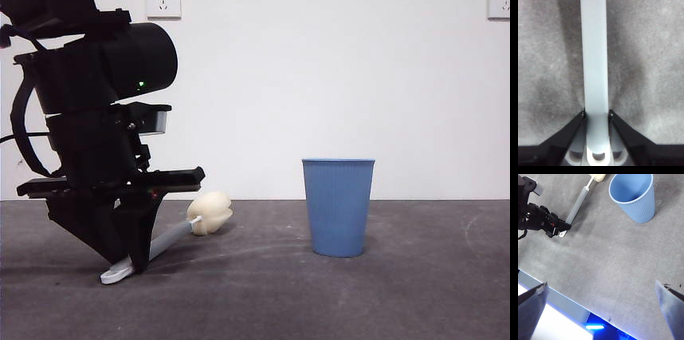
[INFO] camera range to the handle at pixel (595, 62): 4.5 inches
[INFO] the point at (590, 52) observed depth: 4.5 inches
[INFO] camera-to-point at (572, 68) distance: 5.3 inches
